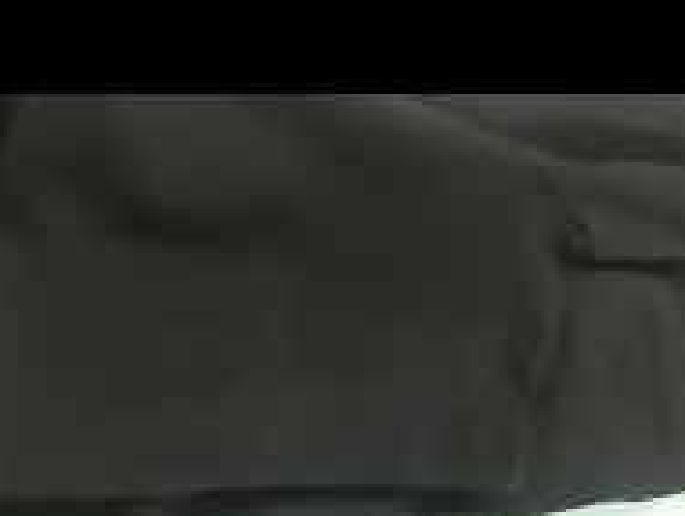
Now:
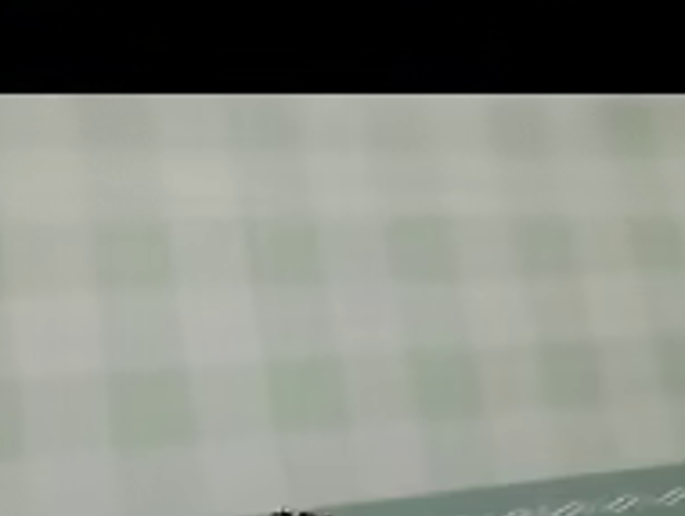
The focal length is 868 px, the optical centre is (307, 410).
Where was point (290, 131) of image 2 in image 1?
out of view
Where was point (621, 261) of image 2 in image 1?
out of view
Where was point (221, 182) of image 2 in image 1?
out of view
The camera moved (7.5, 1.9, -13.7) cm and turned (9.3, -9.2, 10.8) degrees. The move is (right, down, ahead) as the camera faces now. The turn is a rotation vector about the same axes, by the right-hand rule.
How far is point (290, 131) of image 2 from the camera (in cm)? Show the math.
Same point in image 1: out of view, so can't triangulate
Depth by eye ~ 44.4 cm
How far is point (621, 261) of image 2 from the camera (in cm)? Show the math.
Same point in image 1: out of view, so can't triangulate
Depth by eye ~ 48.4 cm
